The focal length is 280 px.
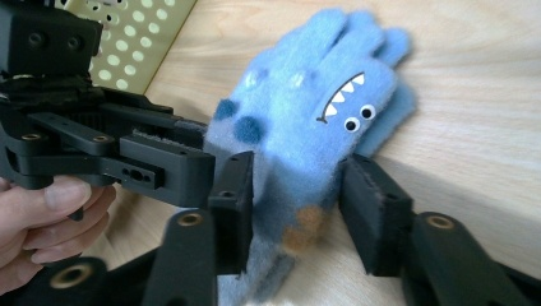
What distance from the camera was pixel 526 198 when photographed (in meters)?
0.079

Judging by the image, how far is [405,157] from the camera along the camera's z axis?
4.07 inches

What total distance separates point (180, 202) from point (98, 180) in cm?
4.0

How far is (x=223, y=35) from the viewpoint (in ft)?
0.721

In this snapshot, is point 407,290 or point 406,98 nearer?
point 407,290

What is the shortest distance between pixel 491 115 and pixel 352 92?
0.046 meters

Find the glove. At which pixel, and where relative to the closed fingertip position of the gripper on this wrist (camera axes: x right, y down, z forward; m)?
[305, 120], offset (0.006, -0.020, 0.002)

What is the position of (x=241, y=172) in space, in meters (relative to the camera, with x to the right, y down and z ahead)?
(-0.008, 0.006, 0.082)

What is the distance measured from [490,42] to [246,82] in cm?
9.9

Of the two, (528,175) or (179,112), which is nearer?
(528,175)

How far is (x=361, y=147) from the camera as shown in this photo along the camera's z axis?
108mm

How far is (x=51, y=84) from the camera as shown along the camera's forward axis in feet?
0.500

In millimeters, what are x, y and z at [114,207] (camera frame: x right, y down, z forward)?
(-132, 46, 233)

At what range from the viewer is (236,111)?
0.135 meters

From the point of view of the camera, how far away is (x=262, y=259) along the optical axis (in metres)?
0.107

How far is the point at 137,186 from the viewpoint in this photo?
118mm

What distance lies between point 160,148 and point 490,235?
11.6 centimetres
